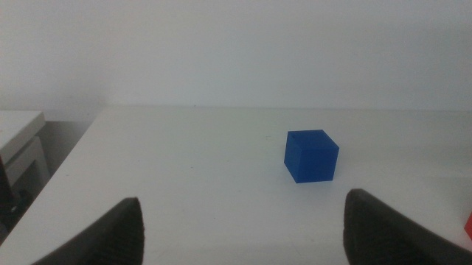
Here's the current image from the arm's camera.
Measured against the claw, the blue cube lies right.
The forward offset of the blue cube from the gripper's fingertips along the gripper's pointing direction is 28.4 cm.
